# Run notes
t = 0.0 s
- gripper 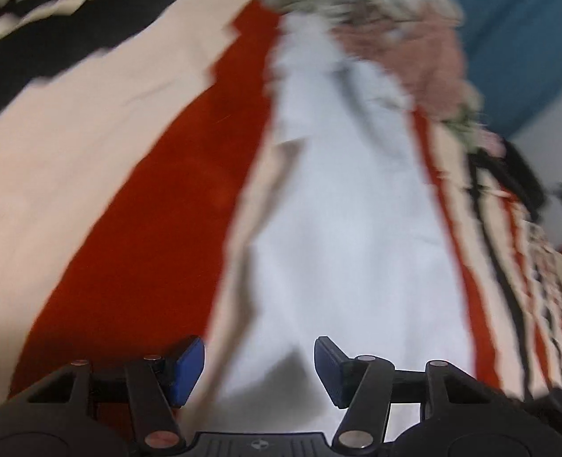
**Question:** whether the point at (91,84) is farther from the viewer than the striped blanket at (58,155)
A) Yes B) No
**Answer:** A

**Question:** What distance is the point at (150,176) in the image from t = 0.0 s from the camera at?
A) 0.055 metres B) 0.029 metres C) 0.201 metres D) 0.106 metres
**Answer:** C

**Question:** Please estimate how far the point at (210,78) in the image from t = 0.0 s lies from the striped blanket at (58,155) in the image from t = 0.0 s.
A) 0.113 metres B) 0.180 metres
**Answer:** B

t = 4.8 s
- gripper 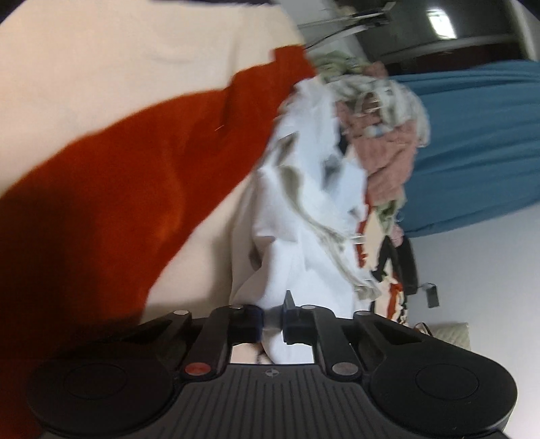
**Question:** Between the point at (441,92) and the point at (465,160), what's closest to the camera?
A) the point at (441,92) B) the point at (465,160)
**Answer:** A

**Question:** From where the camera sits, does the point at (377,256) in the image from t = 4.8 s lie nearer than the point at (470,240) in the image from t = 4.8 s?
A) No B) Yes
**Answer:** B

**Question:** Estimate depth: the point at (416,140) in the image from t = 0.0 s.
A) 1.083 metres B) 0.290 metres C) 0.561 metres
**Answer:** C

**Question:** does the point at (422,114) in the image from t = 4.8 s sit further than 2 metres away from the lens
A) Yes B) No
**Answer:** B

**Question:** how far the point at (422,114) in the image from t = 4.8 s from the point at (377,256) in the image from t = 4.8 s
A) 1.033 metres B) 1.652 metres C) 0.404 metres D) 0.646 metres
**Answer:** A

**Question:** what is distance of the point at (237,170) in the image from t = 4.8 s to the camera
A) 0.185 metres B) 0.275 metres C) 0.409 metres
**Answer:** A

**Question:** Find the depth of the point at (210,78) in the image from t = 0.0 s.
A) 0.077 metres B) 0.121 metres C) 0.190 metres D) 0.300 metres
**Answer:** D

